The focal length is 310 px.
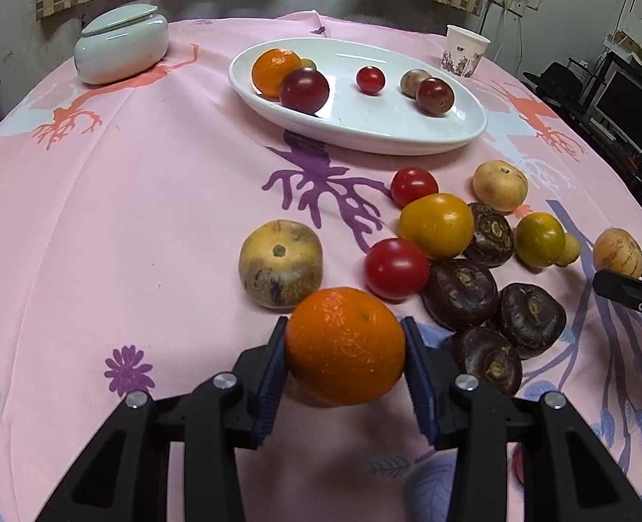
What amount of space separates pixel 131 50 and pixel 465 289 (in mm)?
412

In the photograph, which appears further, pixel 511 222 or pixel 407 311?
pixel 511 222

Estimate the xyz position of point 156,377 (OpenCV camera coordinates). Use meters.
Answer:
(-0.073, 0.051, 0.113)

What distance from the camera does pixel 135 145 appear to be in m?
0.193

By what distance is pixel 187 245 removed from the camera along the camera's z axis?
0.154m

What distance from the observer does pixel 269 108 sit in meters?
0.187

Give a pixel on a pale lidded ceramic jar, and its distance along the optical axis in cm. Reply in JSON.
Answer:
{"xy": [120, 49], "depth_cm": 23.5}

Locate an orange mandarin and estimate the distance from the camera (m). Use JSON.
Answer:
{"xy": [344, 342], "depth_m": 0.092}

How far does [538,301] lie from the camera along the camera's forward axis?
0.452 feet

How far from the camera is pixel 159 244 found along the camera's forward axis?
0.152 metres

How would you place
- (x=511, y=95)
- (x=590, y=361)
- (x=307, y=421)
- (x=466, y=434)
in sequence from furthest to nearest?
(x=511, y=95), (x=590, y=361), (x=307, y=421), (x=466, y=434)

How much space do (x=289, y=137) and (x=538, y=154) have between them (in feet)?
0.949

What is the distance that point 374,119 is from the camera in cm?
25.0

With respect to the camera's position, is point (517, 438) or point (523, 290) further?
point (523, 290)

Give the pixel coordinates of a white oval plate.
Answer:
(395, 128)

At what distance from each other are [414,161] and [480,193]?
0.058m

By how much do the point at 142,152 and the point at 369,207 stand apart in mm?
171

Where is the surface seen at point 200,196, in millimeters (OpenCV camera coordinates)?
(-74, -38, 175)

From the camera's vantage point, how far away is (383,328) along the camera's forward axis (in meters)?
0.097

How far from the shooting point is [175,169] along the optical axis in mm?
184
